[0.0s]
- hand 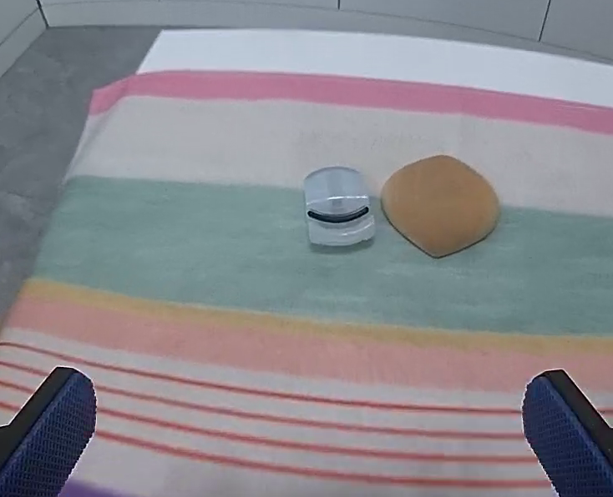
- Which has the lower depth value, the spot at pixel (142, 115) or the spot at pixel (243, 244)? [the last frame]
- The spot at pixel (243, 244)
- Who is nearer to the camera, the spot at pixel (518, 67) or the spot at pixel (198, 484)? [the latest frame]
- The spot at pixel (198, 484)
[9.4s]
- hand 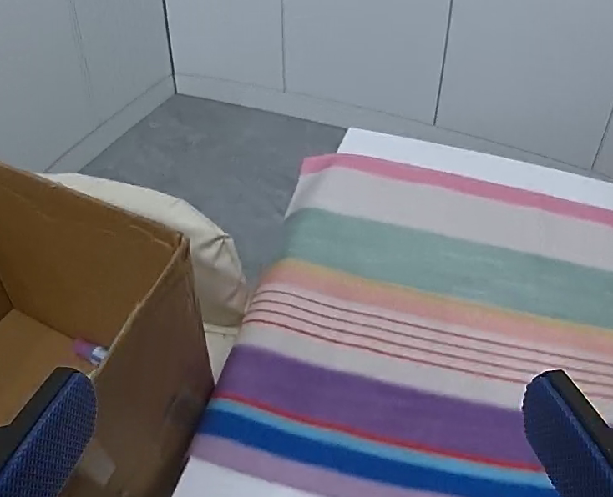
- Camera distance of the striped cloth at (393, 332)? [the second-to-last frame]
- About 10.2 inches
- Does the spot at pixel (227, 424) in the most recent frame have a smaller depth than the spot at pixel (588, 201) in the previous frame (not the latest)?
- Nope
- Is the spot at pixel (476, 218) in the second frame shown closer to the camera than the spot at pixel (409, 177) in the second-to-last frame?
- Nope
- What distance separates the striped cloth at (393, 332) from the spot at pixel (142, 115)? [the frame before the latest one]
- About 9.5 inches
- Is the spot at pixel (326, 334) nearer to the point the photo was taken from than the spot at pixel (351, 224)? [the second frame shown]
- Yep
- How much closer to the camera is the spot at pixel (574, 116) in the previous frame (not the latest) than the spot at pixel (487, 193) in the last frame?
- 9.9 inches
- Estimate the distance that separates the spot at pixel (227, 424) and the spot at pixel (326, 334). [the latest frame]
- About 4.7 inches
